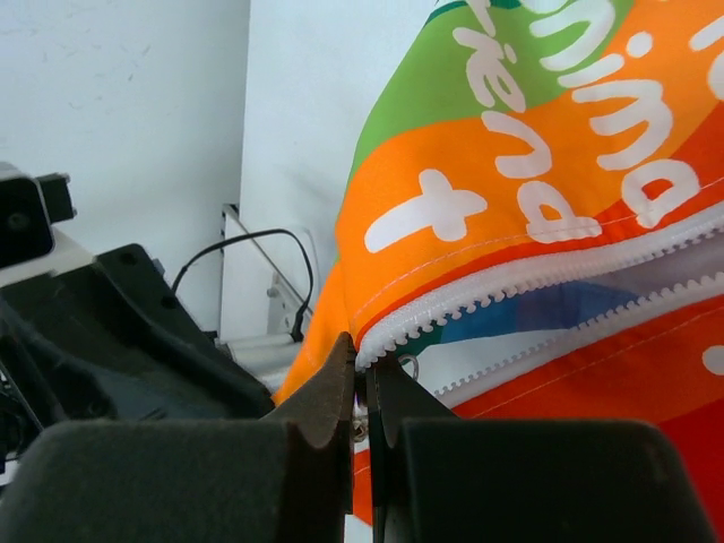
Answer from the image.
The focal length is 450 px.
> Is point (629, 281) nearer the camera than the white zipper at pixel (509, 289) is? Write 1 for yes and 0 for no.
0
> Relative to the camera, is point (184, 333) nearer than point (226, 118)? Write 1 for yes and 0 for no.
1
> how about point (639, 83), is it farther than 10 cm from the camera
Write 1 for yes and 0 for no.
1
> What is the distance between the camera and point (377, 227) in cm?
12.7
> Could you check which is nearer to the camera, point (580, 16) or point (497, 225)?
point (497, 225)
